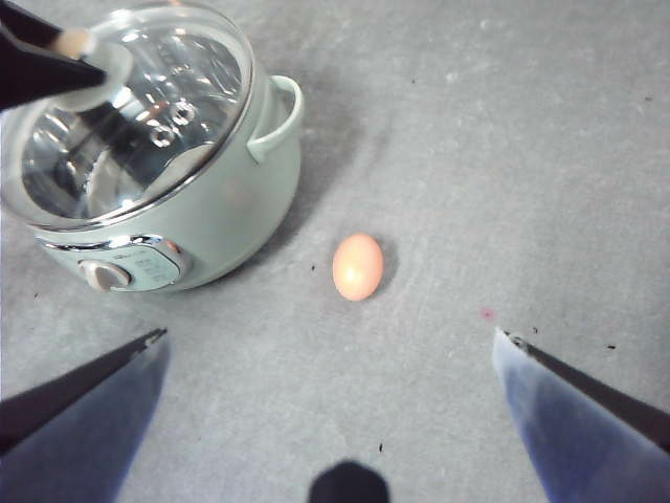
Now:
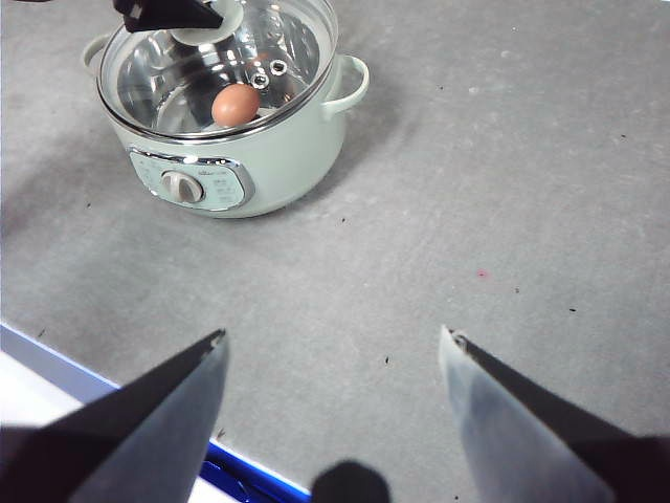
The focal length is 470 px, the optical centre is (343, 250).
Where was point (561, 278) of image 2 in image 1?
[591, 304]
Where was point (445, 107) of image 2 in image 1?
[419, 104]
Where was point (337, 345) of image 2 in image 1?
[318, 434]
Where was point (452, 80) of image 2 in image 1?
[425, 69]
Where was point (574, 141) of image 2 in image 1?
[585, 118]
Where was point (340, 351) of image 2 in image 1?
[323, 442]
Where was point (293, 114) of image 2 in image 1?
[210, 166]
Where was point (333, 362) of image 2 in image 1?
[315, 457]
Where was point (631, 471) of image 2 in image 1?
on the gripper
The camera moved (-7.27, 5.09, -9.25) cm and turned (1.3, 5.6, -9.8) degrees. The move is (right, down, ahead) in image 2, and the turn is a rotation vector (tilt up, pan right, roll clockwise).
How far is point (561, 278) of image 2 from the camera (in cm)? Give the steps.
Match in image 1: (591, 304)
Lens distortion: small
Corrected for the turn = (591, 304) rotated by (-1.3, -5.6, 9.8) degrees = (523, 348)
Shift in y = 348 - 278 = 70 px
Pixels from centre = 348 - 250 = 98 px
Depth = (focal length × move down - pixels from centre × move ahead) / shift = (470 × 5.09 - 98 × (-9.25)) / 70 = (2392.3 - (-906.5)) / 70 = 3298.8 / 70 = 47.1 cm
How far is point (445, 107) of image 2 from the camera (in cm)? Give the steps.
Match in image 1: (419, 104)
Lens distortion: small
Corrected for the turn = (419, 104) rotated by (-1.3, -5.6, 9.8) degrees = (395, 128)
Shift in x = 395 - 445 = -50 px
Pixels from centre = 395 - 343 = 52 px
Depth = (focal length × move right - pixels from centre × move ahead) / shift = (470 × (-7.27) - 52 × (-9.25)) / (-50) = (-3416.9 - (-481)) / (-50) = -2935.9 / (-50) = 58.7 cm
